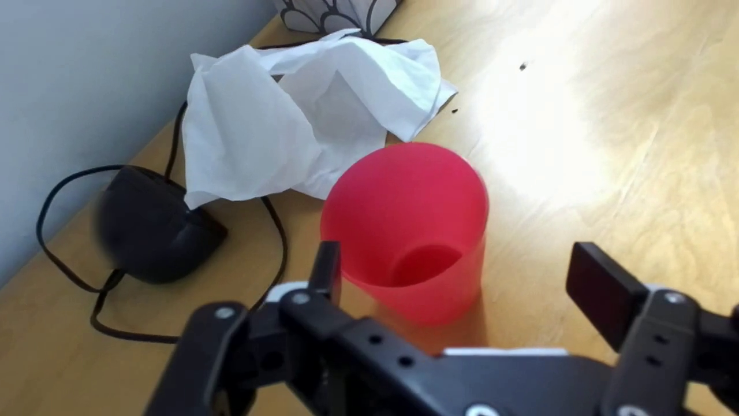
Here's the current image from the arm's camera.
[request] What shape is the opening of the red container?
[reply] The opening of the red container is round.
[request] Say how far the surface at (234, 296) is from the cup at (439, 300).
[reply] roughly 160mm
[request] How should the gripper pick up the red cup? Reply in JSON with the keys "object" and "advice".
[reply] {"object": "red cup", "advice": "Close the fingers gently on opposite sides of the cup and avoid squeezing hard enough to bend it."}
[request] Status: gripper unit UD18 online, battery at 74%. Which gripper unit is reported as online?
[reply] The gripper unit reported as online is UD18.
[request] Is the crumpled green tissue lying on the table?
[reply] There is a crumpled tissue on the table, but it is white, not green.
